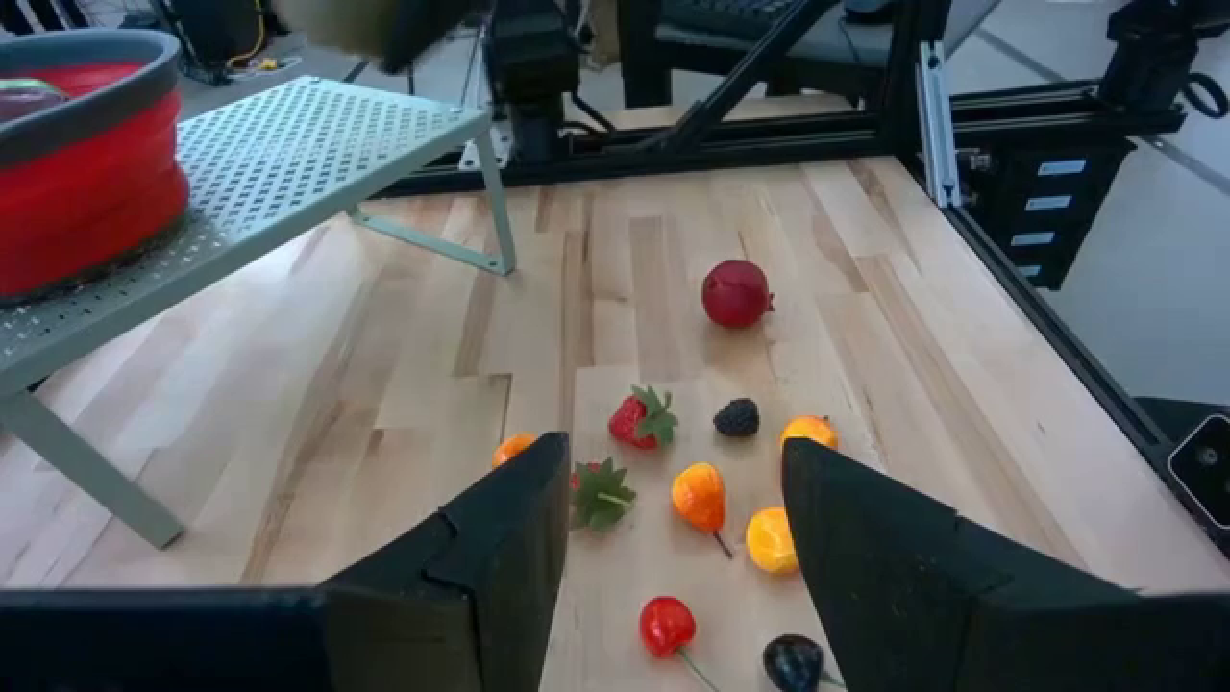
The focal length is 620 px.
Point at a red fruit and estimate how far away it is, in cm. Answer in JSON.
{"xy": [737, 296], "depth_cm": 42.3}
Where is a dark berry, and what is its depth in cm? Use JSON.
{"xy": [737, 421], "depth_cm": 36.4}
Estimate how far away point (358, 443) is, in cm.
39.3
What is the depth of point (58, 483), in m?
0.388
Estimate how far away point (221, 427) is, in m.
0.413
